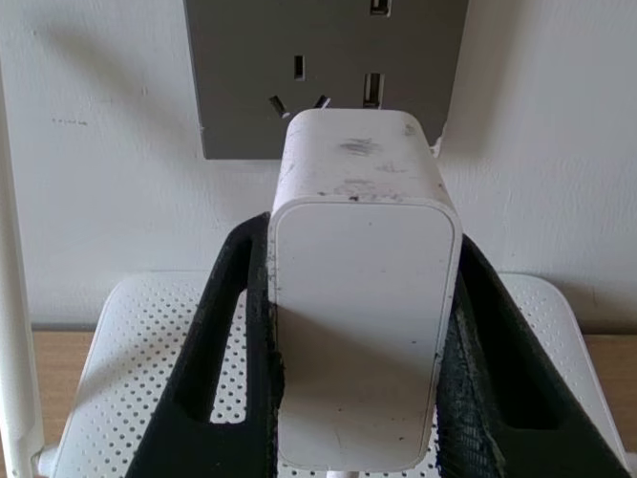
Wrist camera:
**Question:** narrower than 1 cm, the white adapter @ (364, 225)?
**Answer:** no

